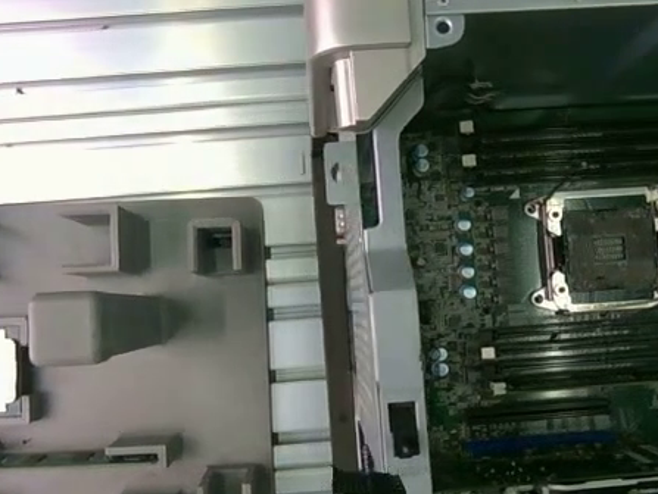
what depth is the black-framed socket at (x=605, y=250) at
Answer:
About 36.1cm
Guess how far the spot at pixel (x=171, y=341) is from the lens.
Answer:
About 36.5cm
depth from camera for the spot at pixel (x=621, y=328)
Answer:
About 35.7cm
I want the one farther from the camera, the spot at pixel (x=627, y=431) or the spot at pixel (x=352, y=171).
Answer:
The spot at pixel (x=627, y=431)
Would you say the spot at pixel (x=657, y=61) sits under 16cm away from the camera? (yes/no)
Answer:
No
